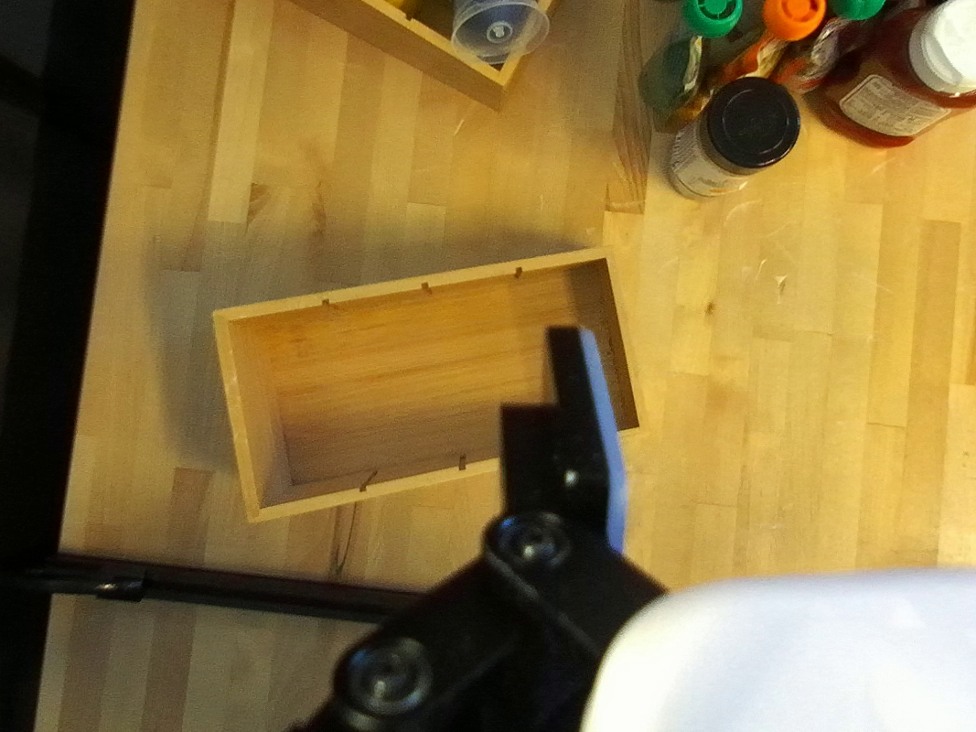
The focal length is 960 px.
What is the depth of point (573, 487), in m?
0.11
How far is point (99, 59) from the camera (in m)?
0.93
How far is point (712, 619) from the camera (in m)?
0.08
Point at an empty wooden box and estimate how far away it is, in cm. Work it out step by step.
Location: (413, 381)
Edge pixels: (228, 418), (623, 348)
Apparent span = sqrt((623 - 228)**2 + (418 - 348)**2) = 401 px
Real span ~ 26.4 cm
Distance from the camera = focal length * real span / apparent span = 960 * 26.4 / 401 = 63.2 cm
